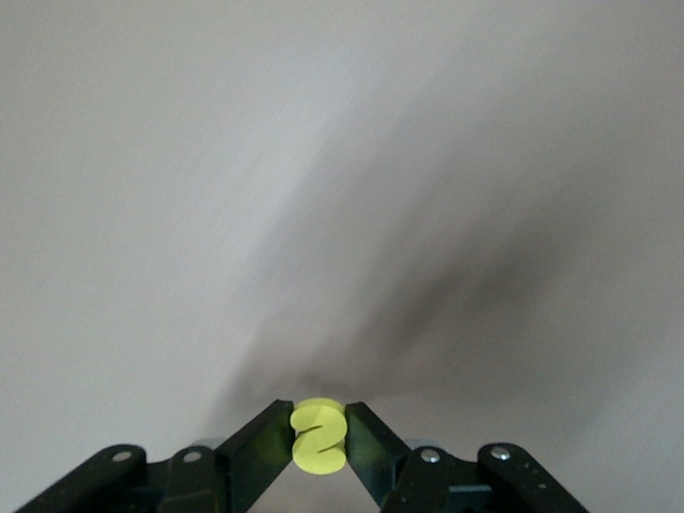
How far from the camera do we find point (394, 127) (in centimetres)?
16.9

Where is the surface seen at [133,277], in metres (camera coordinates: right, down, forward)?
(-0.094, 0.007, 0.183)

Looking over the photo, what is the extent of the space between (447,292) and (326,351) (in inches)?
2.30

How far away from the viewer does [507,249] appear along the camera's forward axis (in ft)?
0.568

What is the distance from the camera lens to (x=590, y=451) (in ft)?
0.602

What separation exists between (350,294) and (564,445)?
0.387ft

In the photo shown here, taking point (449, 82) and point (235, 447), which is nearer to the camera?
point (235, 447)

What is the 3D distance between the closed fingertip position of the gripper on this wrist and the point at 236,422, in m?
0.048

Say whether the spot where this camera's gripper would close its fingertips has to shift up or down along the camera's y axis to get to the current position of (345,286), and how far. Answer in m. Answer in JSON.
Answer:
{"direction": "up", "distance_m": 0.051}

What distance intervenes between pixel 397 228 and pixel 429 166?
2.9 centimetres

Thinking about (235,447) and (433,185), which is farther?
(433,185)

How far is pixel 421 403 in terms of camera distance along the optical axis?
18.4cm

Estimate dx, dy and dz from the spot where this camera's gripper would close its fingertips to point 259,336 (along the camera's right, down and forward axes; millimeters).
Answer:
(-28, -29, 19)

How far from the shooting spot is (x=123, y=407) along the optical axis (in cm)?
19.1

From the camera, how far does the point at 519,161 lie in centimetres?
16.8

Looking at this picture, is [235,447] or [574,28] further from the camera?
[574,28]

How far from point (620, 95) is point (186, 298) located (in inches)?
7.82

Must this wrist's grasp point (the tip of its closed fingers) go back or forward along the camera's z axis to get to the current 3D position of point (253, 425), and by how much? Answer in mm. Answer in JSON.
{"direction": "back", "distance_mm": 33}

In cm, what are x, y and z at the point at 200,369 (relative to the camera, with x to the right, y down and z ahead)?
(-6.6, 4.9, 18.7)

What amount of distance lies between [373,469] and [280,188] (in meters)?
0.113

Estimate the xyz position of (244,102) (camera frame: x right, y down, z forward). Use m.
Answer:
(-0.042, -0.066, 0.170)

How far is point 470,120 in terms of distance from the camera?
16.7cm

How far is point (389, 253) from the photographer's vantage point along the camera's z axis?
176mm

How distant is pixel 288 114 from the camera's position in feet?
0.558

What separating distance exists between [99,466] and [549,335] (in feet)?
0.550
